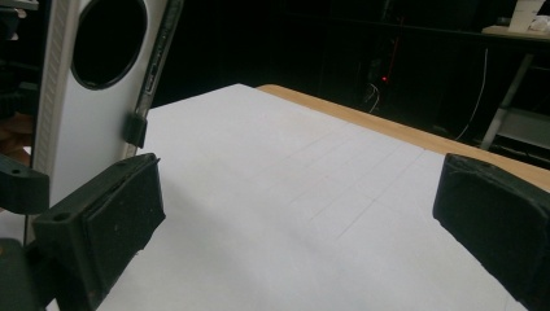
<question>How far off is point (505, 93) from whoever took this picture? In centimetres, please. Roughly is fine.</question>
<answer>Looks like 134 centimetres.</answer>
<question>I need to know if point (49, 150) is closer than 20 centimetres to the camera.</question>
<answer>yep</answer>
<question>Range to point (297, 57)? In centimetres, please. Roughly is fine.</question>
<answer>Around 150 centimetres.</answer>
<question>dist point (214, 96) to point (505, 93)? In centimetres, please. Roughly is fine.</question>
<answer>Somewhere around 147 centimetres.</answer>
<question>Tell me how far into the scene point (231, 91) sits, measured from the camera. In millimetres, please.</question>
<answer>I'd say 570 millimetres.</answer>
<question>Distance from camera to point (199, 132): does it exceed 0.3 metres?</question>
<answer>yep</answer>
